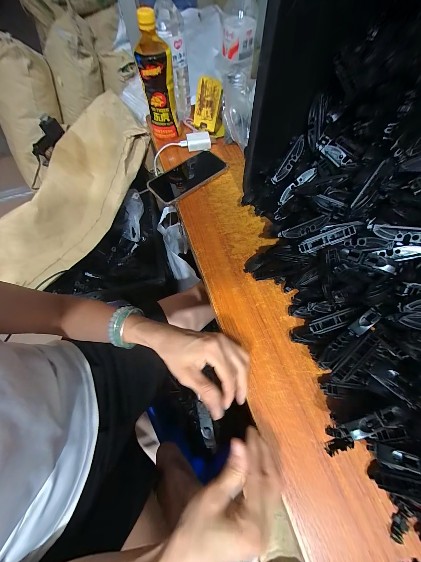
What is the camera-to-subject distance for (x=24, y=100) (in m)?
0.939

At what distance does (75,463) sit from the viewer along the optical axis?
0.875ft

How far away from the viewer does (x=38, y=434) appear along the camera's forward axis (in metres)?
0.206

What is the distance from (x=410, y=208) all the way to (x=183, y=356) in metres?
0.329

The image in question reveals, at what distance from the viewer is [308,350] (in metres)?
0.297

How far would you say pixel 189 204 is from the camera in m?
0.424

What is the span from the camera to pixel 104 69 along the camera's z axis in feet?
3.158

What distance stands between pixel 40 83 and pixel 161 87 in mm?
967

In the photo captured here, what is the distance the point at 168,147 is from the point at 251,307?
43.2 cm

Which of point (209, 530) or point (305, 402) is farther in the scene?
point (305, 402)

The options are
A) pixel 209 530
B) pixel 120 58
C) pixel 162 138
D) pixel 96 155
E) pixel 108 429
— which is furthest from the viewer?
pixel 120 58

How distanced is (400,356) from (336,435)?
12.3cm

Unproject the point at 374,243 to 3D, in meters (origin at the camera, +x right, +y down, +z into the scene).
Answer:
(0.210, -0.048, 0.265)

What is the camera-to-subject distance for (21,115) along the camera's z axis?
949 millimetres

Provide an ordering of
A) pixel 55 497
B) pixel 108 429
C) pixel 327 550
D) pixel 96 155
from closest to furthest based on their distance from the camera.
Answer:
pixel 327 550, pixel 55 497, pixel 108 429, pixel 96 155

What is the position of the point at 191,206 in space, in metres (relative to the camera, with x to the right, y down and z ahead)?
(-0.039, -0.152, 0.422)

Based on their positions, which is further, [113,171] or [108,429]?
[113,171]

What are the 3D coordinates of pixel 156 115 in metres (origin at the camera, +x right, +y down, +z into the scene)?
(-0.121, -0.369, 0.462)

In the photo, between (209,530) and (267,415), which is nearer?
(209,530)

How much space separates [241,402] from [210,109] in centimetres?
58.4

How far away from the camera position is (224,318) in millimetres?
321

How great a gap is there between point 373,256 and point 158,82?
0.492 m

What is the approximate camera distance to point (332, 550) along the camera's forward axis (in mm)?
213
